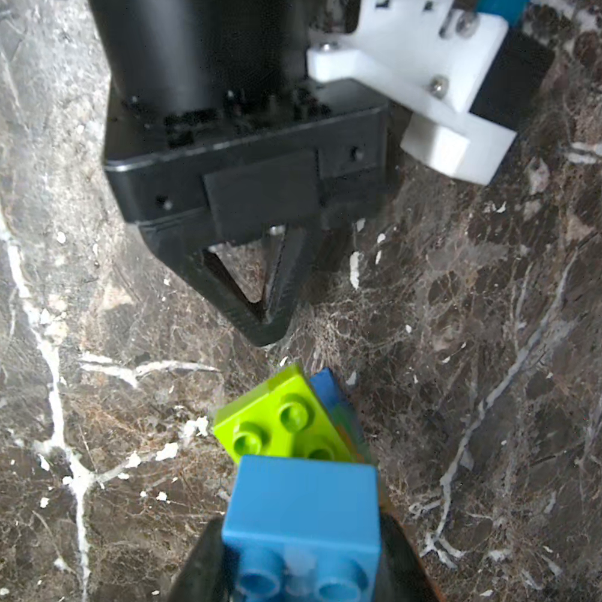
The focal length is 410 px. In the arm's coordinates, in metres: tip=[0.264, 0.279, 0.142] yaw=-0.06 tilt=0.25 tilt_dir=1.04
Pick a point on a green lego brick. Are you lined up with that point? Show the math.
Green lego brick: at (287, 426)
Spot straight below the gripper: (296, 536)
Error right in the picture ≈ 0.000 m
Error up in the picture ≈ 0.013 m
Picture right, in the arm's axes = (cos(yaw), sin(yaw)) = (cos(-0.06), sin(-0.06)) = (0.998, -0.060)
Picture up, in the arm's axes = (-sin(yaw), cos(yaw)) = (0.060, 0.998)
Move = error right × picture right + error up × picture up = 0.000 × (0.998, -0.060) + 0.013 × (0.060, 0.998) = (0.001, 0.013) m
New position = tip + move = (0.264, 0.279) + (0.001, 0.013) = (0.265, 0.292) m
Length of the move = √(0.001² + 0.013²) = 0.013 m
Lined up (within 0.02 m)? 0.013 < 0.02, so yes
